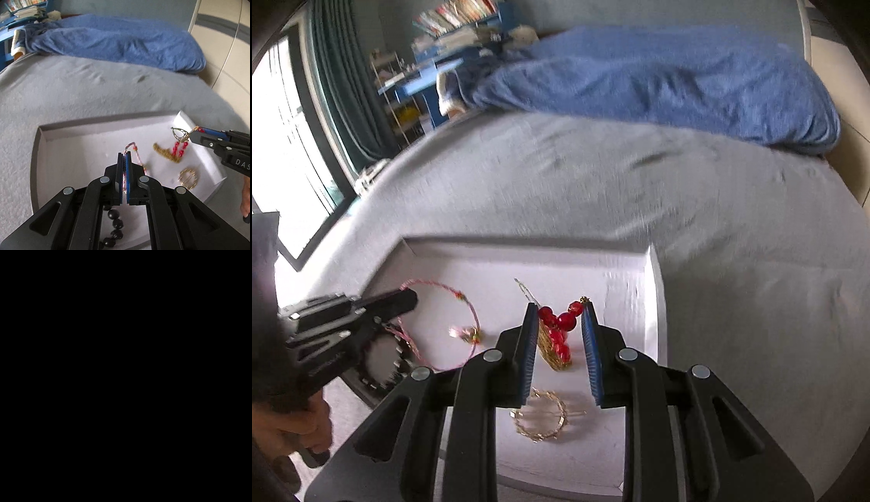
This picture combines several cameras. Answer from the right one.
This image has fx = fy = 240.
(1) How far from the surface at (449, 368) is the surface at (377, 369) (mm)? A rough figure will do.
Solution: 96
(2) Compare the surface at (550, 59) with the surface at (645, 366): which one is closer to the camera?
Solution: surface at (645, 366)
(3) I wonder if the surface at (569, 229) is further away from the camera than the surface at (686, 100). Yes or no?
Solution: no
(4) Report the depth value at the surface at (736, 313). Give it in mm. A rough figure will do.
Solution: 165
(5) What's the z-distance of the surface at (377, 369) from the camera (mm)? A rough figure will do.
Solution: 170
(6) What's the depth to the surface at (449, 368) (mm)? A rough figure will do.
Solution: 173
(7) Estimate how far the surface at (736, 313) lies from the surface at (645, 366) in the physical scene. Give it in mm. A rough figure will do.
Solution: 162
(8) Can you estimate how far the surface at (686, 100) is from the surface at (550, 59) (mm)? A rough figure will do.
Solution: 464
